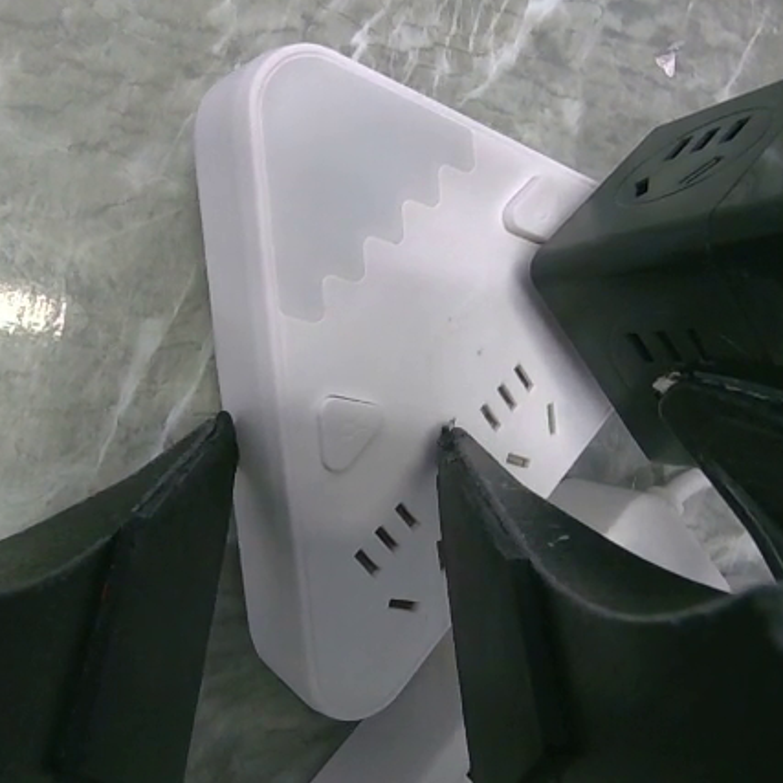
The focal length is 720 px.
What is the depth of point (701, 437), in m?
0.133
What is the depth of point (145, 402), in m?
0.164
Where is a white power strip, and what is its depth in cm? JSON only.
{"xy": [376, 222], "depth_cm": 14.1}
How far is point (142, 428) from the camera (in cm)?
16.4
